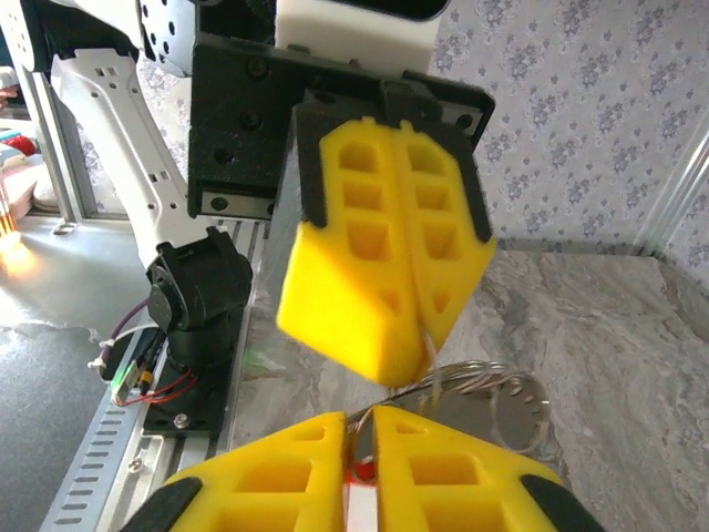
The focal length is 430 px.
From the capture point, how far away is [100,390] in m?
0.430

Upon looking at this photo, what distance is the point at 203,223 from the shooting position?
407mm

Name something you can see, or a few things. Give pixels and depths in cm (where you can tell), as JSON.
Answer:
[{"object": "round metal tag", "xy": [521, 416], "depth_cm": 11.1}, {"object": "red-headed key", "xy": [357, 473], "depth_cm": 8.9}, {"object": "keyring", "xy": [487, 379]}]

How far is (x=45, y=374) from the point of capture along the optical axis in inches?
17.21

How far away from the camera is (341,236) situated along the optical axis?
9.4 centimetres

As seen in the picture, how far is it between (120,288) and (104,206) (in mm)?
219

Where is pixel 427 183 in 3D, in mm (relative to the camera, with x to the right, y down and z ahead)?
(18, -21, 110)

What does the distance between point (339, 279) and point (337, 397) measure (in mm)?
388

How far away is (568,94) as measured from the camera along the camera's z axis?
2.184 ft

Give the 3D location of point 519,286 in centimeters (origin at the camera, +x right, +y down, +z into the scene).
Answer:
(25.0, 3.1, 66.3)

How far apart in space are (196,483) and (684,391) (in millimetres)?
626

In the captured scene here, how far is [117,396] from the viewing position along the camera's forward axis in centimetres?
40.9

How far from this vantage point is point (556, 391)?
492mm

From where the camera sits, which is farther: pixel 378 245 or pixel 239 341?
pixel 239 341

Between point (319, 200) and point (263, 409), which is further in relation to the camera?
point (263, 409)

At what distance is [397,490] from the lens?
62 millimetres

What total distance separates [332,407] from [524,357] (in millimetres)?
251

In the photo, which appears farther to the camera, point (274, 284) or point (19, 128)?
point (19, 128)
